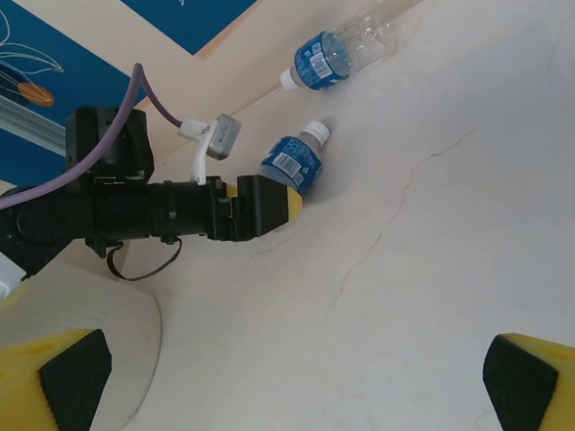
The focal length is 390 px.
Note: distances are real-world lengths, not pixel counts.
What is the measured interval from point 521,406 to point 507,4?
42.4 centimetres

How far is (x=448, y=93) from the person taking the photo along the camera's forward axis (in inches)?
15.20

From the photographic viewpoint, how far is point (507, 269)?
28.5 cm

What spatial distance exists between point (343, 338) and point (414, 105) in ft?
0.832

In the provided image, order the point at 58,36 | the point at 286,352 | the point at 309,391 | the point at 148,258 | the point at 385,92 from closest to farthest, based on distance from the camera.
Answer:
the point at 309,391, the point at 286,352, the point at 385,92, the point at 58,36, the point at 148,258

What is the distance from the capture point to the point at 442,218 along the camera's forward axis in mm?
339

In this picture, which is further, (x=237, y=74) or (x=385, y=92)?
(x=237, y=74)

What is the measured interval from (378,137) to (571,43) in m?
0.186

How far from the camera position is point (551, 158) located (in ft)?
0.963

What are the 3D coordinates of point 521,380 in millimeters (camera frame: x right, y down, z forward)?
(50, 35, 81)

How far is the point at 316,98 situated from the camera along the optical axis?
541 millimetres

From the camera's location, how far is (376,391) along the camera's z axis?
1.048 feet

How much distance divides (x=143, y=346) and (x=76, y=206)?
29.9 cm

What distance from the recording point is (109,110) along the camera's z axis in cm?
34.7

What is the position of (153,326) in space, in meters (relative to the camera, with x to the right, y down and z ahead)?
(-0.199, 0.165, 0.573)

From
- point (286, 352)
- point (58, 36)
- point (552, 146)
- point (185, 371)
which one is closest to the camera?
point (552, 146)

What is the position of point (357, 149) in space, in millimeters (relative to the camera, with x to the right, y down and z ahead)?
(81, -77, 446)

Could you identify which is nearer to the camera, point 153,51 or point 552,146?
point 552,146

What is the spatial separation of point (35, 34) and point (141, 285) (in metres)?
0.434

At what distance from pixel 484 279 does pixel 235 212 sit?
8.71 inches

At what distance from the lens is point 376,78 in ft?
1.542

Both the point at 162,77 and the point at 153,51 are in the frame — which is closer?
the point at 153,51

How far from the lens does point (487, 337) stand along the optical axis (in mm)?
278
